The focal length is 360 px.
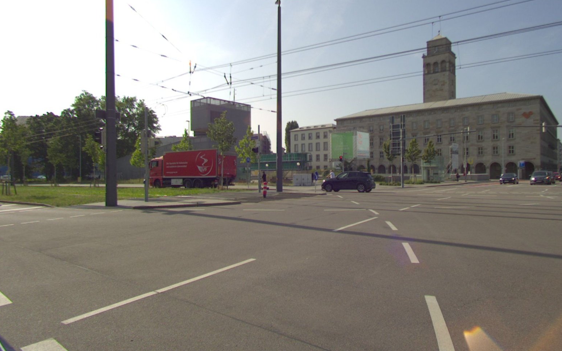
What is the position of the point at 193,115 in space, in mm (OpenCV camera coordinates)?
(-14408, -9633, 59559)

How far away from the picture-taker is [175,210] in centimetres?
1398

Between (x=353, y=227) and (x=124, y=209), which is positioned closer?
(x=353, y=227)

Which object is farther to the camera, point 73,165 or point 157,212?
point 73,165

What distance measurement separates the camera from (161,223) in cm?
1046

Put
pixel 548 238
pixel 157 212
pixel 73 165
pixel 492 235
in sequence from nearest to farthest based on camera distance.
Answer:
pixel 548 238 → pixel 492 235 → pixel 157 212 → pixel 73 165

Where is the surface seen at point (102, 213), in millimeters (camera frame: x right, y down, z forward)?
(-6863, 1396, 14075)

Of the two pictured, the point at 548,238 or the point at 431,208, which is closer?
the point at 548,238

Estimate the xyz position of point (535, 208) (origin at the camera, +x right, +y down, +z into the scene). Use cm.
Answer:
(911, 115, 1278)

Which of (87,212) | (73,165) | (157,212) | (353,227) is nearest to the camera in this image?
(353,227)

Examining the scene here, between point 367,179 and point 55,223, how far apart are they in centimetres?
1952

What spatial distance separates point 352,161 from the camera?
5995cm

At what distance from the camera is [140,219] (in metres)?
11.6

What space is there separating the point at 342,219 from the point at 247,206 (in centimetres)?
539

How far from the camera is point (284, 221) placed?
408 inches

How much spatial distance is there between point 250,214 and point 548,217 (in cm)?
879

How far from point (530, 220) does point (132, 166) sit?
193 feet

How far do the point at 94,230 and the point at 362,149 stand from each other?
53964 millimetres

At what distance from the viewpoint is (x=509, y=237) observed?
7.44 m

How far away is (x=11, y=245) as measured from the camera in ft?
26.8

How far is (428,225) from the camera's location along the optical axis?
9.30 metres

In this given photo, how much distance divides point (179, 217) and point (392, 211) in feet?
23.9

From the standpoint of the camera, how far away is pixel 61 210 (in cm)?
1571
